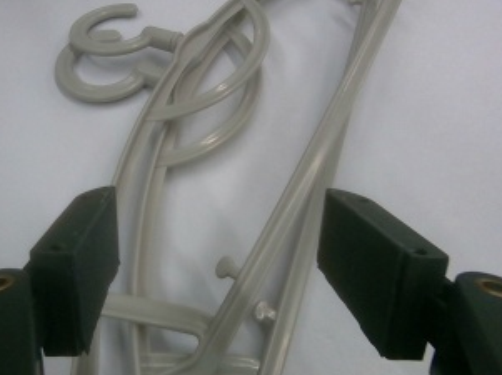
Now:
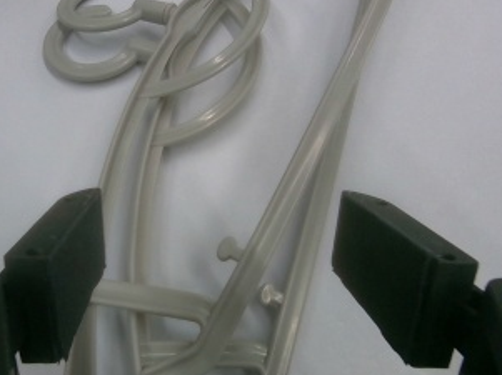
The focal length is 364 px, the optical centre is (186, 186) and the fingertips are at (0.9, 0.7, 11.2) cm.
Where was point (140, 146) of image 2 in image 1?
[145, 166]
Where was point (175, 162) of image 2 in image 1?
[178, 183]
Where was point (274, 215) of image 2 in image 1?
[272, 231]
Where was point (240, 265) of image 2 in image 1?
[239, 280]
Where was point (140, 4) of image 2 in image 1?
[149, 31]
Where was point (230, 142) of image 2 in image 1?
[230, 165]
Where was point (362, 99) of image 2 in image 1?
[355, 127]
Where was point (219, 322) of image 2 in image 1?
[216, 334]
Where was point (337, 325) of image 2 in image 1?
[326, 342]
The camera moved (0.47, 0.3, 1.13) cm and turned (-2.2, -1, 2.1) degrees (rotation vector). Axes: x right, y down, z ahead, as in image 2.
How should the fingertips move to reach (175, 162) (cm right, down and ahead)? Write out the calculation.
In image 1: (178, 183)
Lens distortion: small
Without the rotation = (178, 183) rotated by (2.2, 1, -2.1) degrees = (184, 169)
Disparity in x = 184 - 175 = 9 px, too small to triangulate
Depth ≈ 19.6 cm
Right of the camera = (x - centre x) × depth / focal length = (175 - 186) × 19.6 / 364 = -0.6 cm
Down from the camera = (y - centre y) × depth / focal length = (162 - 186) × 19.6 / 364 = -1.3 cm
Offset = (right, down, depth) - fingertips = (-0.6, -1.3, 19.6) - (0.9, 0.7, 11.2) = (-1.5, -2.0, 8.4) cm
If I closed now, would that point be between the fingertips? no
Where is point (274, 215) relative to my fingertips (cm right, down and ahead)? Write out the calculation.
In image 1: (272, 231)
Lens distortion: small
Without the rotation = (272, 231) rotated by (2.2, 1, -2.1) degrees = (280, 214)
Disparity in x = 280 - 274 = 6 px, too small to triangulate
Depth ≈ 17.1 cm
Right of the camera = (x - centre x) × depth / focal length = (274 - 186) × 17.1 / 364 = 4.1 cm
Down from the camera = (y - centre y) × depth / focal length = (215 - 186) × 17.1 / 364 = 1.4 cm
Offset = (right, down, depth) - fingertips = (4.1, 1.4, 17.1) - (0.9, 0.7, 11.2) = (3.2, 0.7, 5.9) cm
If I closed now, would that point be between the fingertips? no
